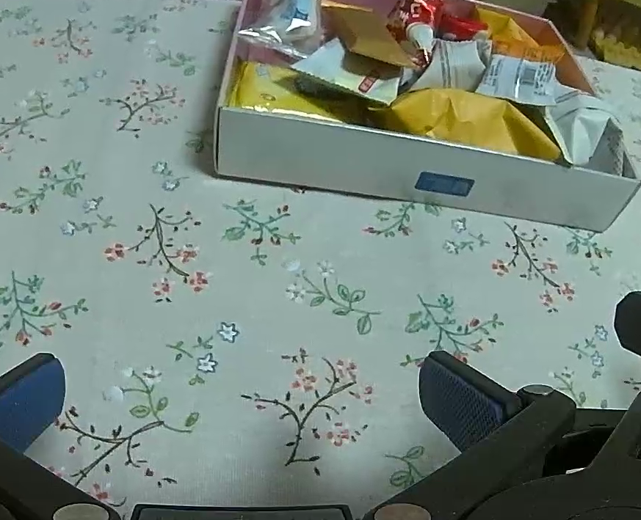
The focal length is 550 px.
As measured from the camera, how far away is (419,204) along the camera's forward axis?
0.302 m

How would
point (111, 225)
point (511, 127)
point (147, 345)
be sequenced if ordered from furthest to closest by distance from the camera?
1. point (511, 127)
2. point (111, 225)
3. point (147, 345)

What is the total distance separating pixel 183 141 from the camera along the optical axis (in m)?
0.306

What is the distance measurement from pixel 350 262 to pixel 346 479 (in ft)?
0.357

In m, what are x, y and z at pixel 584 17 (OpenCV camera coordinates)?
(0.652, -0.558, 1.116)

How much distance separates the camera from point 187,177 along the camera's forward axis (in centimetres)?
29.0

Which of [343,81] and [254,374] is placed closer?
[254,374]

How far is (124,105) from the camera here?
0.316 meters

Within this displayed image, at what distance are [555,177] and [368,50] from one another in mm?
127

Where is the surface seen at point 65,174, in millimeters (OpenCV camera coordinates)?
(-139, -47, 276)

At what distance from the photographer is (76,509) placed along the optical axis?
61 millimetres

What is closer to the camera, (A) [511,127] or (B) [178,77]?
(A) [511,127]

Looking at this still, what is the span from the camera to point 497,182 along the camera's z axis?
0.941 ft

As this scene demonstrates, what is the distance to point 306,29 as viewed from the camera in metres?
0.306

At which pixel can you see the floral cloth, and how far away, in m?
(23, 233), 0.249 m

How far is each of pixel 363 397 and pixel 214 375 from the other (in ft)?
0.211

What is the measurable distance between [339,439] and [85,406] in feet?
0.346

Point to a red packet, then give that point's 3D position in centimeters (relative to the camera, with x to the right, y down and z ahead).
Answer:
(418, 9), at (6.7, -16.0, 32.6)

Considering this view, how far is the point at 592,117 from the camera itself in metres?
0.282
